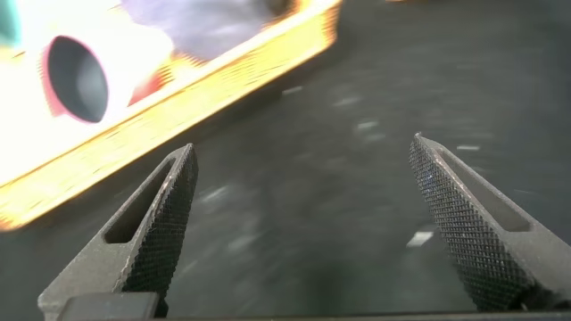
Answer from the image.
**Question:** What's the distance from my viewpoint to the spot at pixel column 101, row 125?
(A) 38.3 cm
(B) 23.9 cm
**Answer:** B

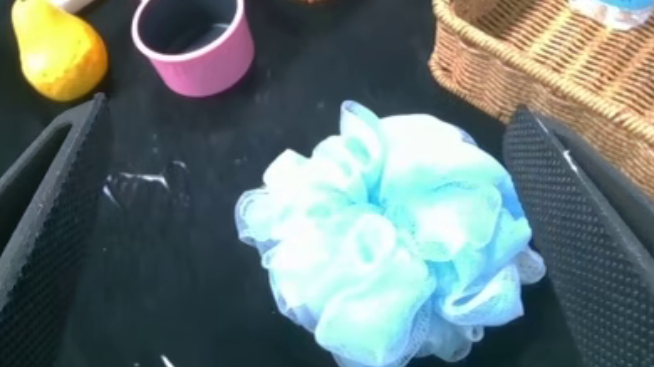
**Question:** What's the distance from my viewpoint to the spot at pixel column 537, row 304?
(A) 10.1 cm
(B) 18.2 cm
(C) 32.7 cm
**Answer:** C

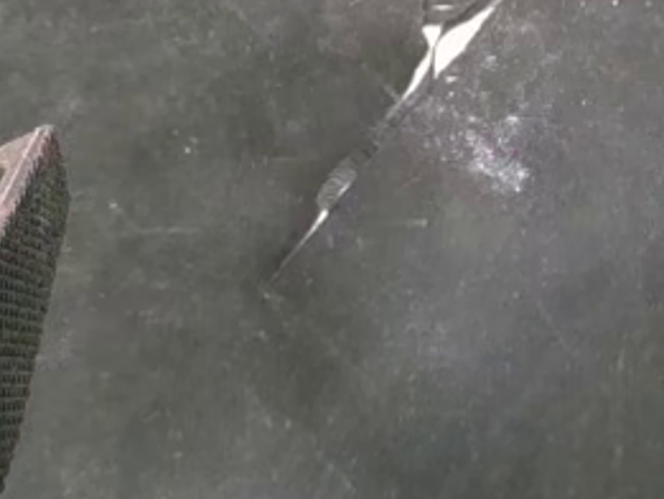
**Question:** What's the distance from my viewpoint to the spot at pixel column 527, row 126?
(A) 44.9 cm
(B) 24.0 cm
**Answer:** B

